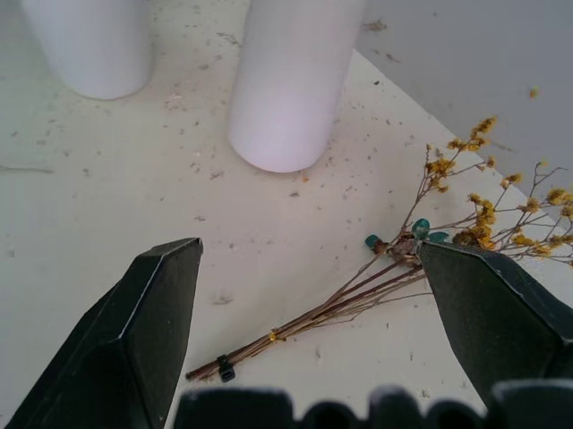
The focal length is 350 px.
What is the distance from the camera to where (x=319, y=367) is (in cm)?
22.2

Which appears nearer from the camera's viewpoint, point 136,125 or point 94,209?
point 94,209

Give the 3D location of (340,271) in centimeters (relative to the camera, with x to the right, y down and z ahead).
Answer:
(4.3, 4.2, 25.8)

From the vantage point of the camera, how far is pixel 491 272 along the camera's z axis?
73 mm

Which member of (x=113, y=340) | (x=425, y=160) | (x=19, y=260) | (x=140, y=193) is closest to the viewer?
(x=113, y=340)

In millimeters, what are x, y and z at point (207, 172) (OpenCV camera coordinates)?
(-58, -32, 273)

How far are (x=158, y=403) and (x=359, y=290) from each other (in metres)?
0.200

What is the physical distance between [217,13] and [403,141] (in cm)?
23.4

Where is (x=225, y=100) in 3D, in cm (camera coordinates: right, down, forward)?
(-5.0, -10.0, 31.3)

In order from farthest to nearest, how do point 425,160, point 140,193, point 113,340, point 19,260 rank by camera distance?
point 425,160 → point 140,193 → point 19,260 → point 113,340

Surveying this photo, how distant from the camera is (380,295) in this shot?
0.831 feet

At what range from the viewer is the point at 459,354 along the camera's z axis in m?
0.085

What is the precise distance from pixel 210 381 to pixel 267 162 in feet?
0.495

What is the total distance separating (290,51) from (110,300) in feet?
0.557

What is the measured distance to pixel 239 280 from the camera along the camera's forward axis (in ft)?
0.780

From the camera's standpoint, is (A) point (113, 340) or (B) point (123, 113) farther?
(B) point (123, 113)

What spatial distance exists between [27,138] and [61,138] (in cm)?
2.2

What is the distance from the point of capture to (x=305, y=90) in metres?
0.211

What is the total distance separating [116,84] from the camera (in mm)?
270

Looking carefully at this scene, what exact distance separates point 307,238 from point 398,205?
91 mm

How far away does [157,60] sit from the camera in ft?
1.040

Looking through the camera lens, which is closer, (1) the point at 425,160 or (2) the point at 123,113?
(2) the point at 123,113

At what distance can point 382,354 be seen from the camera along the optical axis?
0.769 feet
